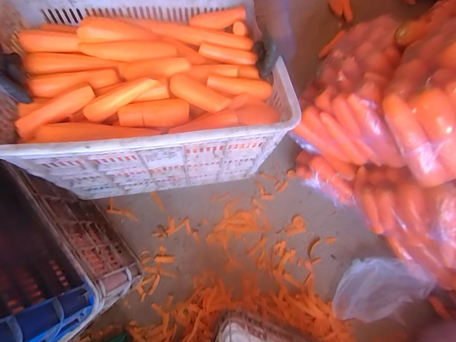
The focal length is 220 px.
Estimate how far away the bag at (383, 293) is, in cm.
68.6
